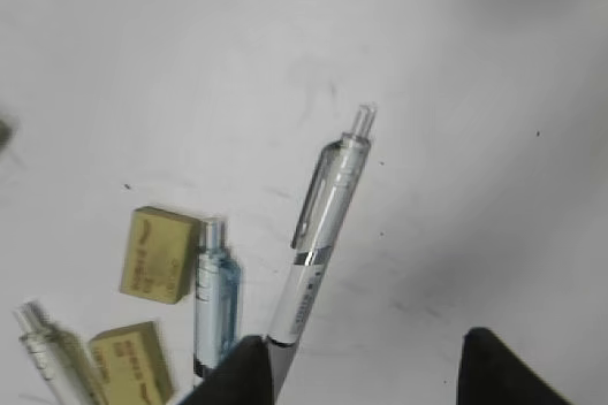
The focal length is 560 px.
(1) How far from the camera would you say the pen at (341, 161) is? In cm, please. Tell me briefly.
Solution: The pen at (341, 161) has a depth from the camera of 20.5 cm.
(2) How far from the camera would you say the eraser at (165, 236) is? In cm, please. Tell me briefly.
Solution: The eraser at (165, 236) has a depth from the camera of 20.2 cm.
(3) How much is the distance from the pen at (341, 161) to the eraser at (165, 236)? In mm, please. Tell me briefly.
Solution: Taking depth into account, the pen at (341, 161) and the eraser at (165, 236) are 68 mm apart.
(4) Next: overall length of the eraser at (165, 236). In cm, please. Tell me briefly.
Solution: Judging from the image, the eraser at (165, 236) is about 3.2 cm long.
